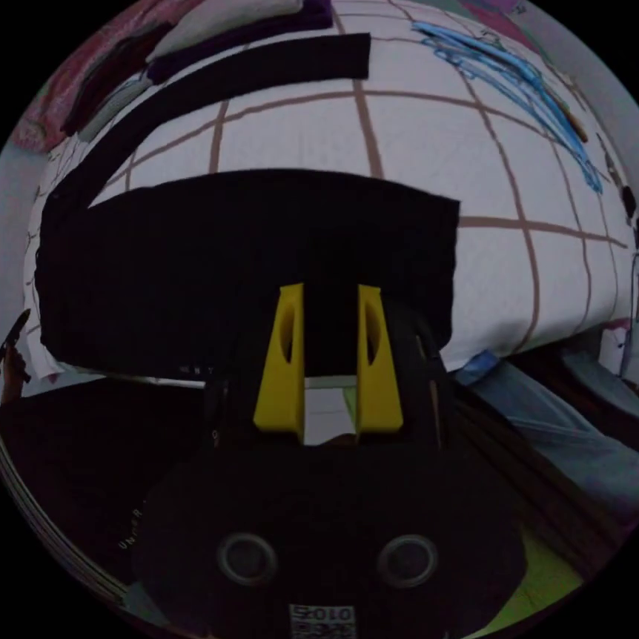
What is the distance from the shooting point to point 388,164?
0.512ft

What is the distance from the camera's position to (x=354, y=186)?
162 mm

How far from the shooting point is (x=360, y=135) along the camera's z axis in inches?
6.10

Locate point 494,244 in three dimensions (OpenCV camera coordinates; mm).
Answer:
(173, -75, 152)

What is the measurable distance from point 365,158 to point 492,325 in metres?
0.211

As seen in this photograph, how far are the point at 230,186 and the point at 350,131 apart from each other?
13.2 cm

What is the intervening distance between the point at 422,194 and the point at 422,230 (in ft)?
0.118

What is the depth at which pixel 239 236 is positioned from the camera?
6.97 inches

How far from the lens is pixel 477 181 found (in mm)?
148

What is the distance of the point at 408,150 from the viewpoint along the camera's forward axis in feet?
0.499

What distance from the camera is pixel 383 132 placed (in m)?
0.152

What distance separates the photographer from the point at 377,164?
15.7 centimetres

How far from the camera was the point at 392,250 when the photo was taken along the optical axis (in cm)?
16.7

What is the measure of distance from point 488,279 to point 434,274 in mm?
60

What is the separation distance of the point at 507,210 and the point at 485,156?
7.1 centimetres

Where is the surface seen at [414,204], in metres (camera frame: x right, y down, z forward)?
(0.083, -0.103, 0.158)

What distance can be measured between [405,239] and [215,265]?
6.98 inches

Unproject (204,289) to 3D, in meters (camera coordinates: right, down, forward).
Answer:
(-0.113, -0.029, 0.187)
